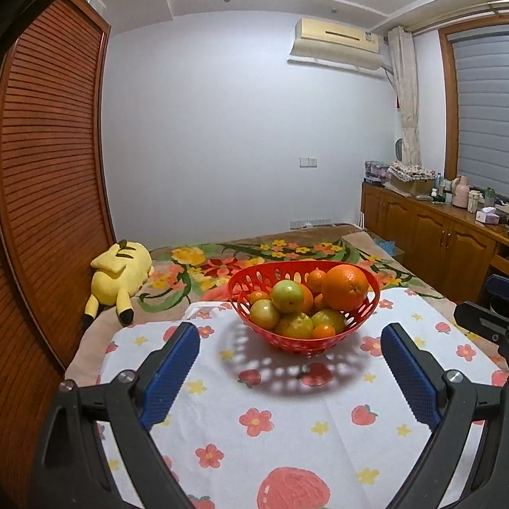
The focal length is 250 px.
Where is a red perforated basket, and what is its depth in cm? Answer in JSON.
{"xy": [243, 283], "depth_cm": 43.7}
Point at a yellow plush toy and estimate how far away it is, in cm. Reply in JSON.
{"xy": [117, 273], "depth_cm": 78.9}
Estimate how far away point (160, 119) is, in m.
1.599
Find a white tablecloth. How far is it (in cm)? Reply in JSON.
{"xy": [285, 407], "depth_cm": 28.6}
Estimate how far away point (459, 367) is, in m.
0.316
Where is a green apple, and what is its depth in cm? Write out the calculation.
Location: (289, 296)
Edges: (286, 314), (288, 279)
Apparent span = sqrt((288 - 286)**2 + (314 - 279)**2) = 35 px
Physical span ~ 5.2 cm
Distance from the camera = focal length * physical span / apparent span = 250 * 5.2 / 35 = 37.1 cm
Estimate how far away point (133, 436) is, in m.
0.044
